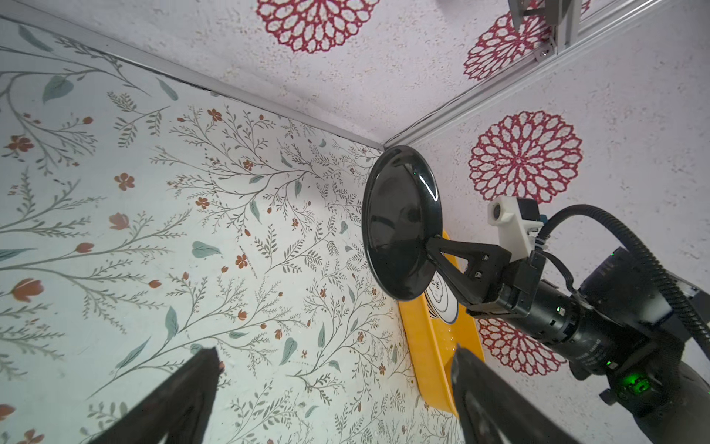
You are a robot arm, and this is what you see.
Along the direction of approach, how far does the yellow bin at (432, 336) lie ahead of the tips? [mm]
Approx. 256 mm.
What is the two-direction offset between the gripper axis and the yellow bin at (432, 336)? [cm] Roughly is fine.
Right: 19 cm and down: 30 cm.
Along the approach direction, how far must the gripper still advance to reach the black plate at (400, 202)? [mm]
Approx. 193 mm.
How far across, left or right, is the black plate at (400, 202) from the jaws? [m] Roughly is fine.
Right: 0.08 m.
